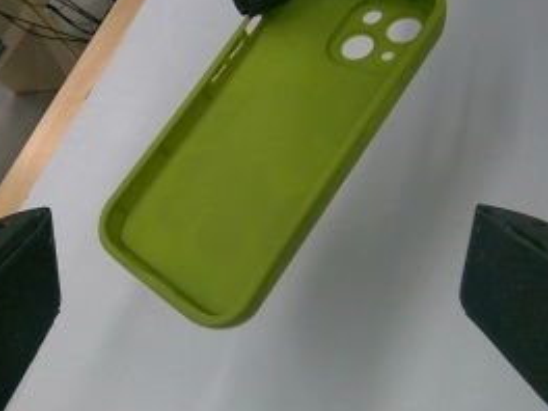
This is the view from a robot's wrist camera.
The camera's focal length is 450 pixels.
(1) So how far away from us is point (135, 227) in this picture?
Solution: 0.182 m.
(2) distance camera point (326, 115)
Solution: 0.178 m.
(3) Can you tell me whether point (470, 3) or point (517, 401) is closer to the camera?
Solution: Point (517, 401).
(4) what is distance of point (212, 312) to the camera
Solution: 0.156 m.
(5) Measure the straight-line distance from point (364, 335) to point (326, 115).
Solution: 0.113 m.
